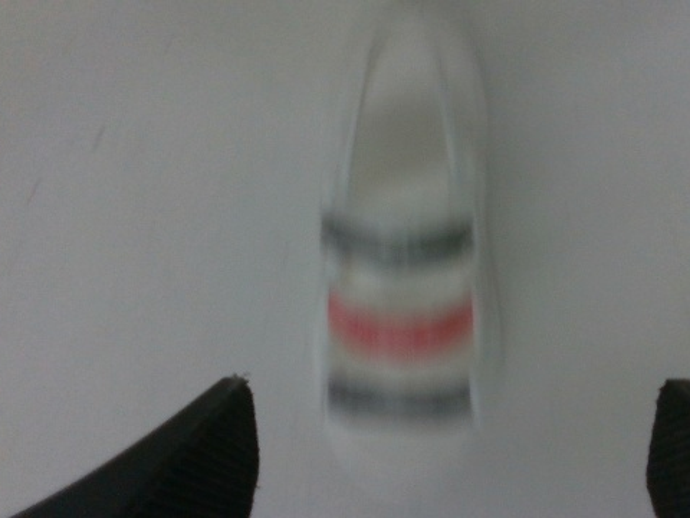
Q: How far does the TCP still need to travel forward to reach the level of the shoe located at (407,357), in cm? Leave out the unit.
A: 4.8
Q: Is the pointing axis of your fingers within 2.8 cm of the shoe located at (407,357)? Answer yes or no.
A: yes
